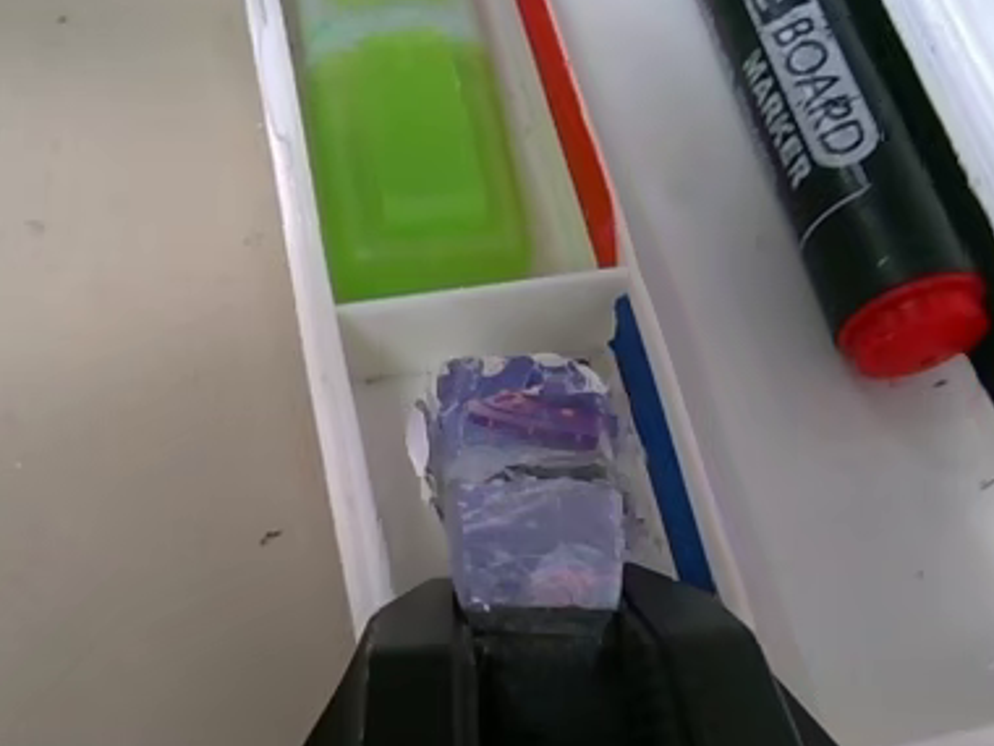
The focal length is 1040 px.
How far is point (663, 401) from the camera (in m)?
0.126
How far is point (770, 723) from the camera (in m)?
0.069
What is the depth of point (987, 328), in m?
0.131
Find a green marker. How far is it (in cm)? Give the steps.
Pixel: (414, 166)
Edges: (301, 100), (489, 70)
Apparent size = √((489 − 301)² + (100 − 70)²) = 190 px
Physical size ≈ 2.7 cm
Depth = focal length × physical size / apparent size = 1040 × 2.7 / 190 = 14.8 cm
